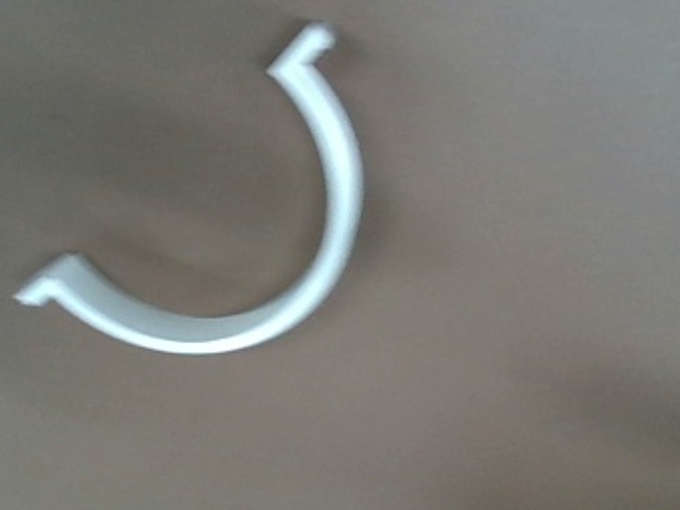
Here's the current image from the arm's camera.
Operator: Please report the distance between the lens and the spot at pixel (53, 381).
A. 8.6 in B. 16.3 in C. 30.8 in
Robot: B
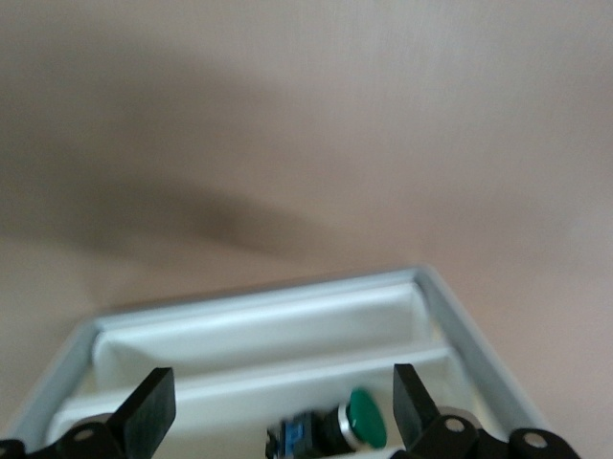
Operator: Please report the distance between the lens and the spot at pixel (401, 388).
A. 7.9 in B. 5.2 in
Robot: B
